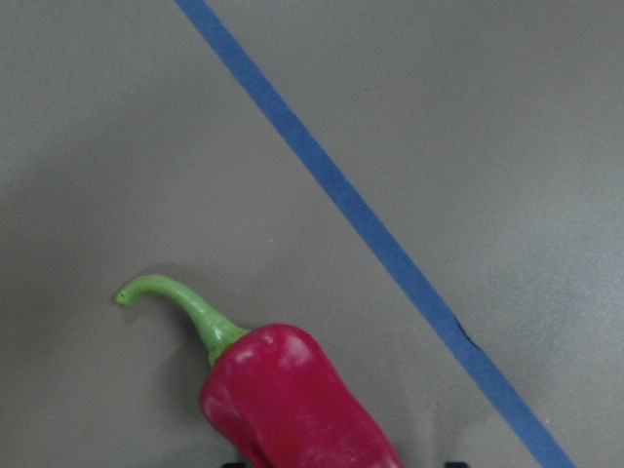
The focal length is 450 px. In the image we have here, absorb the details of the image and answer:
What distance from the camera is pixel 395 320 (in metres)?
0.185

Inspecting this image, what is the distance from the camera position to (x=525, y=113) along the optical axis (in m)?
0.200

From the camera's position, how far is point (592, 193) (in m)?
0.194

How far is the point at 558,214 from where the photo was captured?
0.630 feet

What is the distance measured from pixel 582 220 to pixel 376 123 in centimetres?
9.7

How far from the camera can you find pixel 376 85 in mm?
199

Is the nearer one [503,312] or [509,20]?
[503,312]

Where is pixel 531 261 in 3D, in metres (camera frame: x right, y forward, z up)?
(0.091, 0.188, -0.011)

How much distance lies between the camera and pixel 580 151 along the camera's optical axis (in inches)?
7.76

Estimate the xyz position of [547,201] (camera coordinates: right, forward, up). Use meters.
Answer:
(0.100, 0.193, 0.015)

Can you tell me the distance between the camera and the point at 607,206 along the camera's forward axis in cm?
19.3

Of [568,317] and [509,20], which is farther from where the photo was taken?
[509,20]

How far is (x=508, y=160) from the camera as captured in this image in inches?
7.71

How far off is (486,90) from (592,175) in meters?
0.059

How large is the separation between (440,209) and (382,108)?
0.050 m

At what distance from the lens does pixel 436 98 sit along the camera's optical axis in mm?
199

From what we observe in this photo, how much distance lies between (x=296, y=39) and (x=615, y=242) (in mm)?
162

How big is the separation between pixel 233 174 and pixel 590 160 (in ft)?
0.507

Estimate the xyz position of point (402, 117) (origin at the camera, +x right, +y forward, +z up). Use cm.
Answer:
(3.9, 19.7, 5.2)

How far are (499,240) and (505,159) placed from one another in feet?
0.118
